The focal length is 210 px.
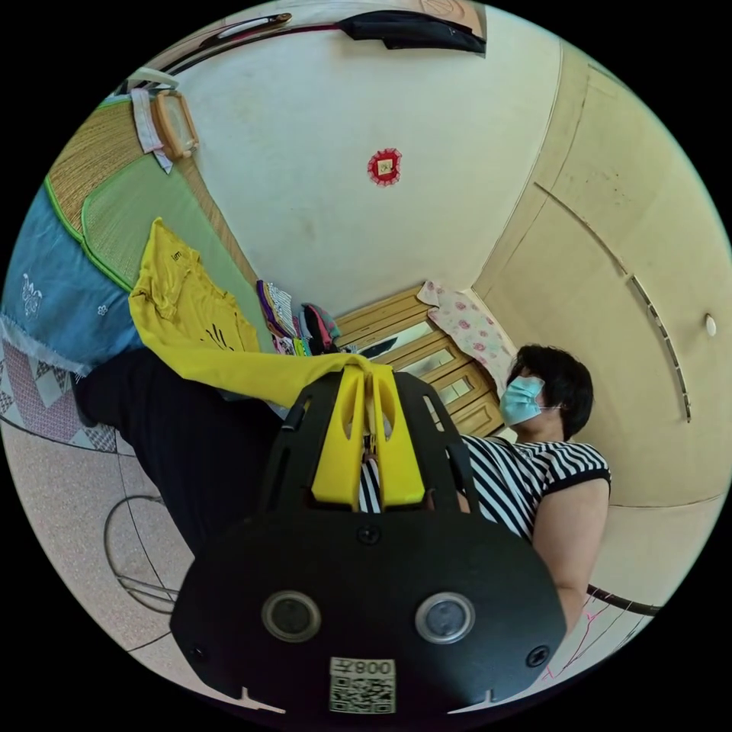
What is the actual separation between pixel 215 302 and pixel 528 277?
3.224m

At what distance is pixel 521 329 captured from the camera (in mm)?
2678

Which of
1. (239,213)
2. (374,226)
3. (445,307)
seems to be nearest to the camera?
(239,213)

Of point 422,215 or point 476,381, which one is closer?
point 422,215

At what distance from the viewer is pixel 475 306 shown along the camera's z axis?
249.4 centimetres

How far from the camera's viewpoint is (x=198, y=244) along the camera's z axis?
0.590 m

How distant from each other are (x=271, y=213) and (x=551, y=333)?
3277mm

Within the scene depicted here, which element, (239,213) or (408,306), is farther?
(408,306)

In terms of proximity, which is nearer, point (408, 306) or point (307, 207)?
point (307, 207)

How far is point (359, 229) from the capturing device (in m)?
1.516

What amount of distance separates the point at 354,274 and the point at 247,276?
1067 millimetres

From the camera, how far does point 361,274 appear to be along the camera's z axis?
2.013m

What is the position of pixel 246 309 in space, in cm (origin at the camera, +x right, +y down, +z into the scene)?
(-64.0, -32.2, 99.6)

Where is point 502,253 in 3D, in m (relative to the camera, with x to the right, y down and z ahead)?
(1.901, -1.654, 2.385)

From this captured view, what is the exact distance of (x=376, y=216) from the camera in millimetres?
1459

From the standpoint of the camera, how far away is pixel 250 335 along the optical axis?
89.4 cm

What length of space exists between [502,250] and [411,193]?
1.863m

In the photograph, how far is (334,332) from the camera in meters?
1.974

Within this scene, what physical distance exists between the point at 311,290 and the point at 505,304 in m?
2.800

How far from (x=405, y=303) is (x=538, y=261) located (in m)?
1.820

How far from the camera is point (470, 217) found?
1.797 metres

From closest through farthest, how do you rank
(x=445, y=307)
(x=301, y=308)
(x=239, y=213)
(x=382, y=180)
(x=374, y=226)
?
(x=239, y=213), (x=382, y=180), (x=374, y=226), (x=301, y=308), (x=445, y=307)

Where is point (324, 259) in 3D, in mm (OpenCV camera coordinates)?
(-371, -950, 1660)
